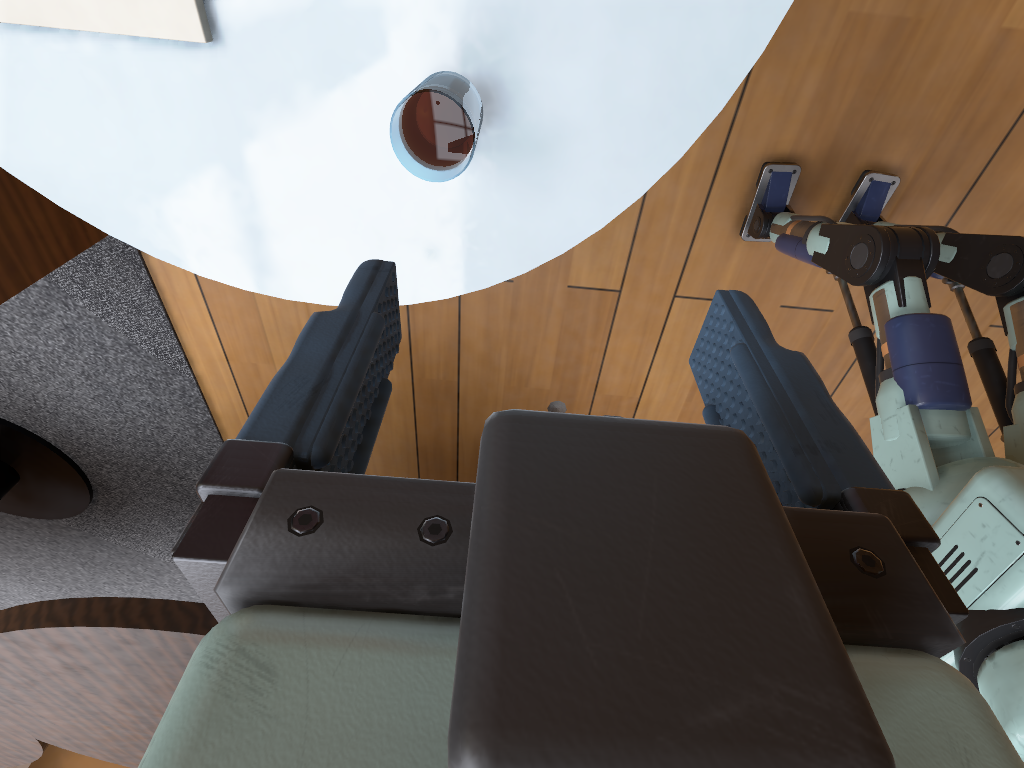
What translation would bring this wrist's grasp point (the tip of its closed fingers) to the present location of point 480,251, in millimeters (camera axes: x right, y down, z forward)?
(-50, -135, 432)

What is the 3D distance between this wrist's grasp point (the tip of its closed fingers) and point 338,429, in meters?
0.081

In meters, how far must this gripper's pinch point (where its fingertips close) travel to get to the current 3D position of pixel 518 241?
0.446

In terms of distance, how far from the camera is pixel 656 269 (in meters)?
1.158

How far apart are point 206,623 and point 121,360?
94.4 centimetres

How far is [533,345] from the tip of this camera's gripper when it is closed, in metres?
1.164

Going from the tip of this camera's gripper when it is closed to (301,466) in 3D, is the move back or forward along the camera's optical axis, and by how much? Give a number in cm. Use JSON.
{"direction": "back", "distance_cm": 6.5}

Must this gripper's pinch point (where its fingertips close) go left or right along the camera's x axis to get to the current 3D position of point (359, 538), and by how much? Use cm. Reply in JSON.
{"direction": "left", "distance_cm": 3.3}

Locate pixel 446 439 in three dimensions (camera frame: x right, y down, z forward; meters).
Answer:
(-0.207, 0.175, 1.570)

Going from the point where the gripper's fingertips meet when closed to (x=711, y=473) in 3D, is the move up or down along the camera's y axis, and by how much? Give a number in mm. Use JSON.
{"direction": "down", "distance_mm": 31}

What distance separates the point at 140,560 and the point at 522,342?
2017 mm

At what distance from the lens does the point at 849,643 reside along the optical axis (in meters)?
0.064

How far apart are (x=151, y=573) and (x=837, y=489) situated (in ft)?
9.226

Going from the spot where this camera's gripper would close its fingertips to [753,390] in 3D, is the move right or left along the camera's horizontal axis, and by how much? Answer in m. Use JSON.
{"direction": "right", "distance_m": 0.044}

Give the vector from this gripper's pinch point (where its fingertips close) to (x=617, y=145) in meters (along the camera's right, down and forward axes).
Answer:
(0.095, -0.221, 0.350)

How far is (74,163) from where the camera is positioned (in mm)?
542

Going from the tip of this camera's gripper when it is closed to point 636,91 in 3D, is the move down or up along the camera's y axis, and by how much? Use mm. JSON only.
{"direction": "up", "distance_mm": 257}

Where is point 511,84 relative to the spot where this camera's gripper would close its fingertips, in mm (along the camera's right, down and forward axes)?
(-13, -264, 319)

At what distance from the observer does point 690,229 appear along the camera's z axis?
109.3 cm

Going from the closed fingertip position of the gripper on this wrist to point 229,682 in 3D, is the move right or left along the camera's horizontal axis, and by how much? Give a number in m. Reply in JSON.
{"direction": "left", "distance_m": 0.042}
